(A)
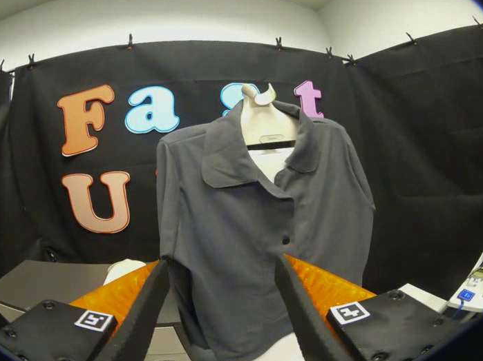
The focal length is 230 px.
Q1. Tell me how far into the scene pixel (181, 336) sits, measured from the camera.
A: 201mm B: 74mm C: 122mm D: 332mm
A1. D

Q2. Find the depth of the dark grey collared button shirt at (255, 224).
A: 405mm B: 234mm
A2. A

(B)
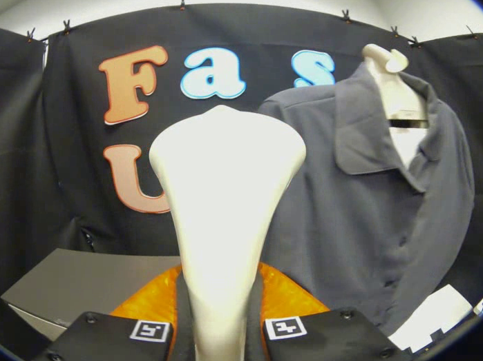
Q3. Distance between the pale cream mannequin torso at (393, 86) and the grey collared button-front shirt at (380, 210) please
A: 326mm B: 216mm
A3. B

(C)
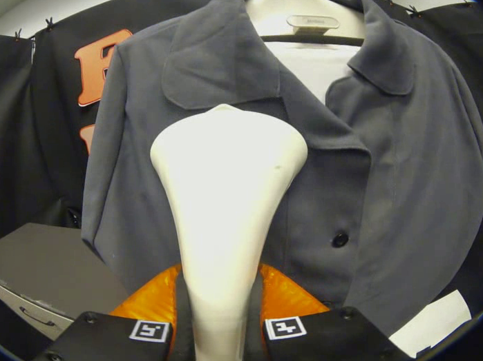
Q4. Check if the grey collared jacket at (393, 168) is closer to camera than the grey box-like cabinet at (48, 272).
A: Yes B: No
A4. A

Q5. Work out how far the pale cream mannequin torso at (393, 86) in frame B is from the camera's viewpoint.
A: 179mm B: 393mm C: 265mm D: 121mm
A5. C

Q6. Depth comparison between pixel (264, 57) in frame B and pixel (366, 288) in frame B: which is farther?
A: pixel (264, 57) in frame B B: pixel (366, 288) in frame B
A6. A

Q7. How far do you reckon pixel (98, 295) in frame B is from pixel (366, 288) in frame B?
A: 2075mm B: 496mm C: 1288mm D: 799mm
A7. B

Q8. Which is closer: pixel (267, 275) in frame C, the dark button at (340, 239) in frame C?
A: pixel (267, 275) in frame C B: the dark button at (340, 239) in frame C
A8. A

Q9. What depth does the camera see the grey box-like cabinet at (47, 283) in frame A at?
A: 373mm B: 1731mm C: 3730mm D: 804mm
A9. A

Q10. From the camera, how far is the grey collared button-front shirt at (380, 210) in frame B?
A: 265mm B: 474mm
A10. A

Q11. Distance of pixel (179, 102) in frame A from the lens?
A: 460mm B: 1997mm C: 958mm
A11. C

